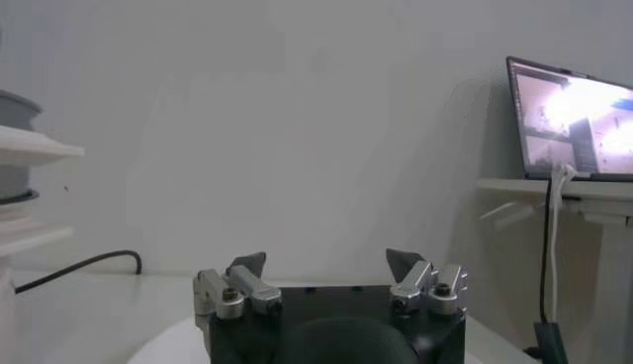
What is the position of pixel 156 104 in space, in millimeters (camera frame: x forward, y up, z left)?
(539, 139, 269)

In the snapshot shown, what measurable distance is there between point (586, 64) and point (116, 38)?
1.005m

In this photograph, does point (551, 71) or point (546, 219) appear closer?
point (546, 219)

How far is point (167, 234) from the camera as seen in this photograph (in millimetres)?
550

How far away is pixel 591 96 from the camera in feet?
2.334

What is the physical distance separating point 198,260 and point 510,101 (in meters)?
0.725

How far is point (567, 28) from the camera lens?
0.756 metres

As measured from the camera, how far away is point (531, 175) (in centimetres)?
59.6

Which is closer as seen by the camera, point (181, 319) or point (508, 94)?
point (181, 319)

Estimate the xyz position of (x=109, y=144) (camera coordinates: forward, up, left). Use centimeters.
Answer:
(52.5, 7.0, 34.0)

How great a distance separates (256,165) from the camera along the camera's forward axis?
57.9cm

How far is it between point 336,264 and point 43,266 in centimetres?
48.3

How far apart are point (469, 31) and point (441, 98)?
6.39 inches

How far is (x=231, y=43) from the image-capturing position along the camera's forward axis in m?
0.562

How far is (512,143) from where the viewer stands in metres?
0.716

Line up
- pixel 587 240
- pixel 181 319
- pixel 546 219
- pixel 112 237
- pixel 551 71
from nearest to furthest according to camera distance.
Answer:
pixel 181 319, pixel 546 219, pixel 112 237, pixel 587 240, pixel 551 71

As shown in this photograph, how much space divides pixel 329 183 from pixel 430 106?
26.5 cm

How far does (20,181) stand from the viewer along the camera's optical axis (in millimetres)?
249

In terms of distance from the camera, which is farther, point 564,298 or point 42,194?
point 564,298

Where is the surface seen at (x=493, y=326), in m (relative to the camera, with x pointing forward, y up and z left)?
(0.705, -0.303, -0.380)

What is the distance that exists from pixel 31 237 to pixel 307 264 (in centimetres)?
44.7

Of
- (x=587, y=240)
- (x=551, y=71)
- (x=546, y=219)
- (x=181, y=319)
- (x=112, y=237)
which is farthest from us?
(x=551, y=71)

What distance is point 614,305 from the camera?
20.16 inches
